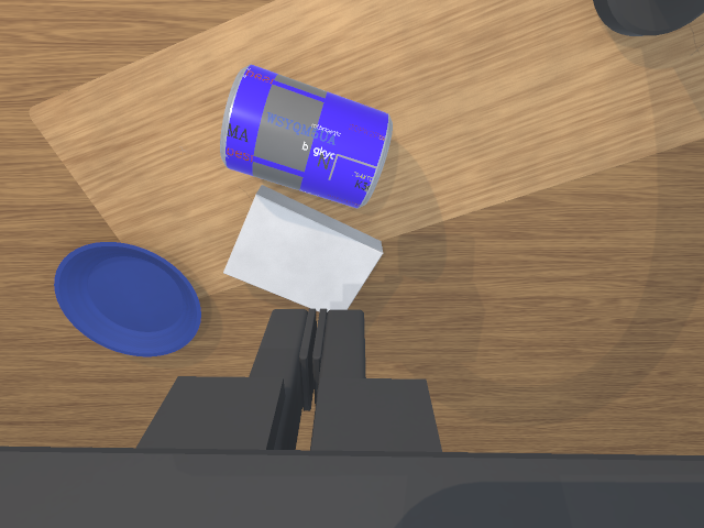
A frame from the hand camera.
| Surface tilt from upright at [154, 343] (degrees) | 53 |
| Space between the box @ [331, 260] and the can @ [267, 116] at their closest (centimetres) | 2.2 |
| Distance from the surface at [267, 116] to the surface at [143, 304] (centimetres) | 26.1 |
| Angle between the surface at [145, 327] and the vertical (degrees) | 88 |
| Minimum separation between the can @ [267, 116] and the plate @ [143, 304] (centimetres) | 12.3 |
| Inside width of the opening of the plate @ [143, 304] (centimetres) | 13.1 |
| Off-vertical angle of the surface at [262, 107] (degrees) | 60 |
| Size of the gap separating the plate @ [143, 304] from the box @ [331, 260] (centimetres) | 3.9 |
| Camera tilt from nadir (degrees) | 30 |
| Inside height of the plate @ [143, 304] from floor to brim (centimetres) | 1.4 |
